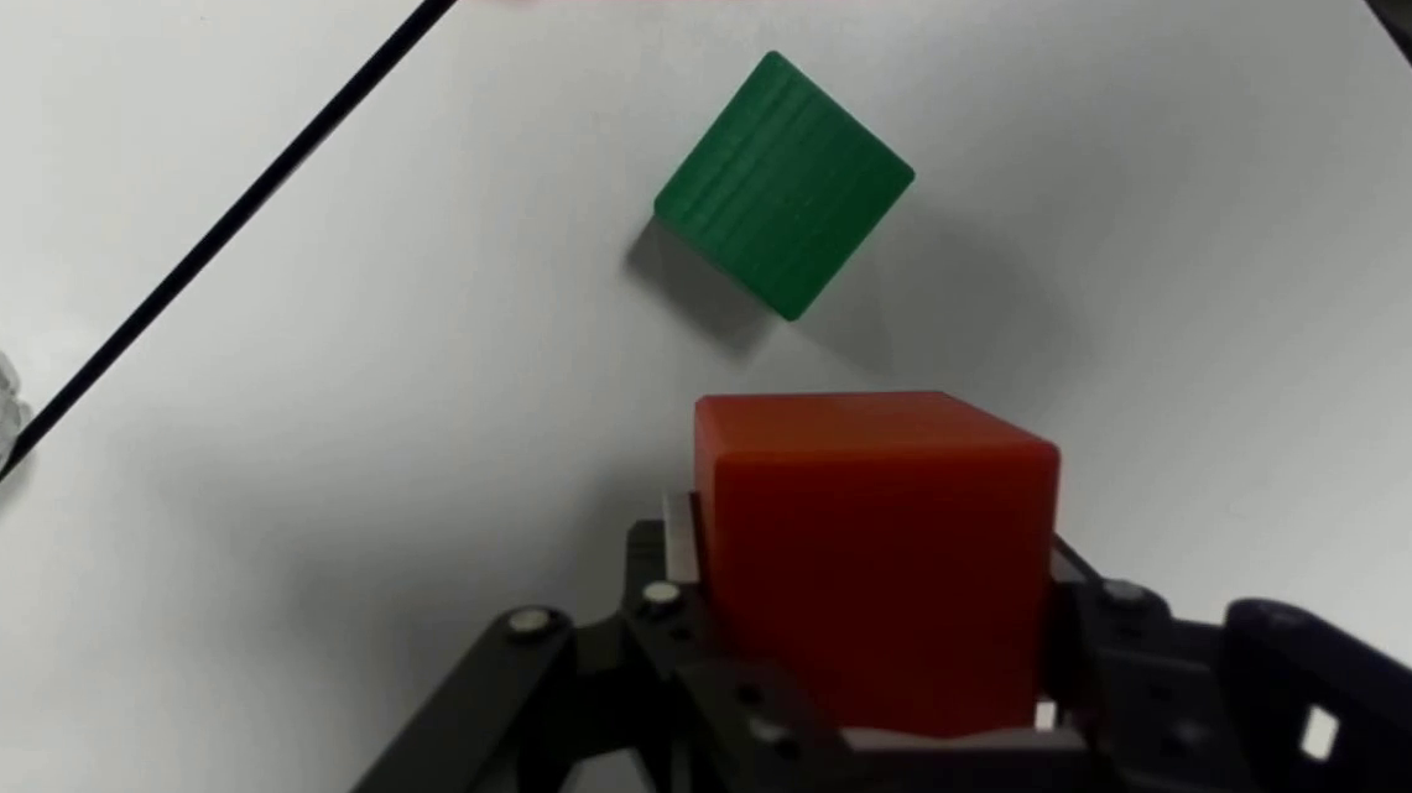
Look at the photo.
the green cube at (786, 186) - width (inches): 1.9
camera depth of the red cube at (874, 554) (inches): 5.1
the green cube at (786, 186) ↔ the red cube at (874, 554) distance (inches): 4.7
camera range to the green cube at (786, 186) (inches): 8.6
